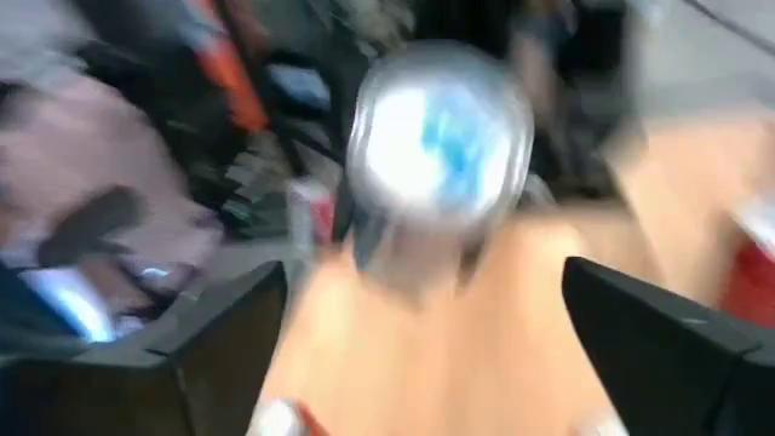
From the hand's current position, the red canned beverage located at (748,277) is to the right.
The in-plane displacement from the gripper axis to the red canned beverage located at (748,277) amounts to 230mm right and 73mm down.
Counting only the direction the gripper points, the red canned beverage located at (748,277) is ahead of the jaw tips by 136mm.
